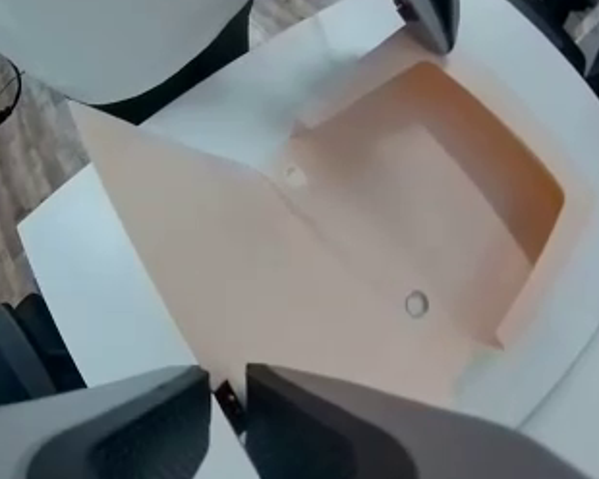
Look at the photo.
1. How much distance separates the camera from point <458, 248>?
about 13.4 inches
2. Can you tell how far point <93, 72> is from the camera?
about 9.8 inches
3. the depth at point <8, 311>?
about 15.4 inches
4. Say the depth of point <153, 329>.
about 11.8 inches
